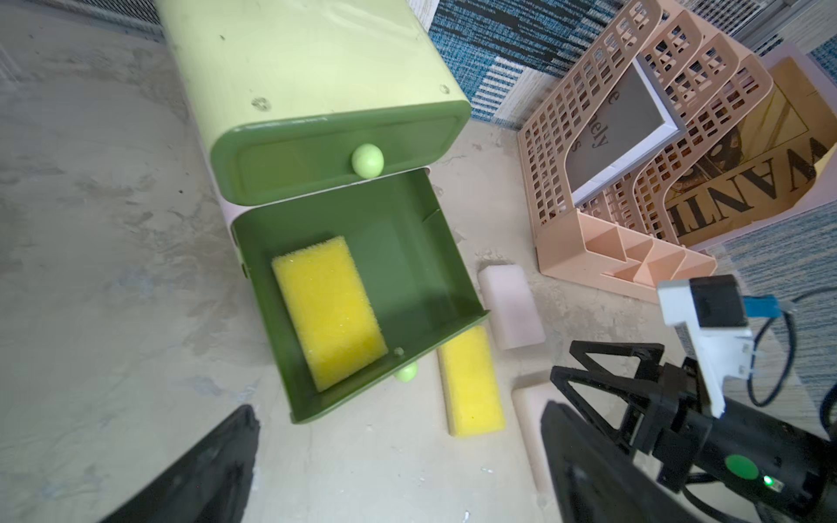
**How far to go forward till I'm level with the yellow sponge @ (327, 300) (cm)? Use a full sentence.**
The remaining forward travel before the fingers are even with the yellow sponge @ (327, 300) is 15.1 cm.

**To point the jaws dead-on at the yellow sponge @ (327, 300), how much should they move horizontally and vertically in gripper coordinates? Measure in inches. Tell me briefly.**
You'd move 2.7 in to the left and 2.5 in down.

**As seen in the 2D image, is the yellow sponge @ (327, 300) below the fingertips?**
No.

